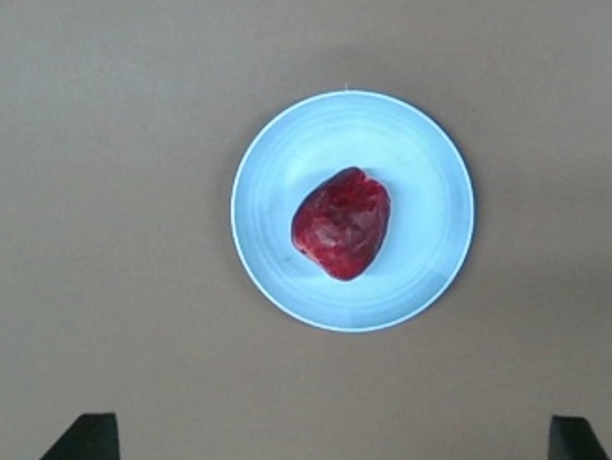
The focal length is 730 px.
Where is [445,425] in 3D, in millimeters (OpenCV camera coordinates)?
(124, 172, 644)

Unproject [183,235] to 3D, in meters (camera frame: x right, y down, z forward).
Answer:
(-0.103, 0.004, 0.637)

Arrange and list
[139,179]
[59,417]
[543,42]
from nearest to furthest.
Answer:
1. [543,42]
2. [139,179]
3. [59,417]

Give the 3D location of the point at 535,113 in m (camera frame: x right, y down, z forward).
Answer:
(0.193, -0.098, 0.591)

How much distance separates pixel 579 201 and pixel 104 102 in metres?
0.41

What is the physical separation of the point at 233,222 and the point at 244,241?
0.062 ft

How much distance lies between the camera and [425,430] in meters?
0.65

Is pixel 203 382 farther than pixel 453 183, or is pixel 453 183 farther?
pixel 203 382

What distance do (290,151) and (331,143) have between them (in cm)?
3.5

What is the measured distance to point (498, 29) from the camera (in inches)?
22.93

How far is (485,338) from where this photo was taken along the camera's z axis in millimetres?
627

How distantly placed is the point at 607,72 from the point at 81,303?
490mm

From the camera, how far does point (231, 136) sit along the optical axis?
61.8cm

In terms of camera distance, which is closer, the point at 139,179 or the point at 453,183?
the point at 453,183

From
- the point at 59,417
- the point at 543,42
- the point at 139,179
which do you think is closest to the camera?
the point at 543,42

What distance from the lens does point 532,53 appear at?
1.913 ft

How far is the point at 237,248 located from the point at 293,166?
0.08 metres

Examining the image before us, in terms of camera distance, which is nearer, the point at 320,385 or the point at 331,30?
the point at 331,30

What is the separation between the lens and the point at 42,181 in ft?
2.10

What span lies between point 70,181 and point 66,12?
141 mm

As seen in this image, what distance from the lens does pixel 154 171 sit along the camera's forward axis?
0.63 meters

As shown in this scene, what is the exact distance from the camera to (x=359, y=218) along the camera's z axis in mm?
541

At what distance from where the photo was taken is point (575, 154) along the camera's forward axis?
59.4cm
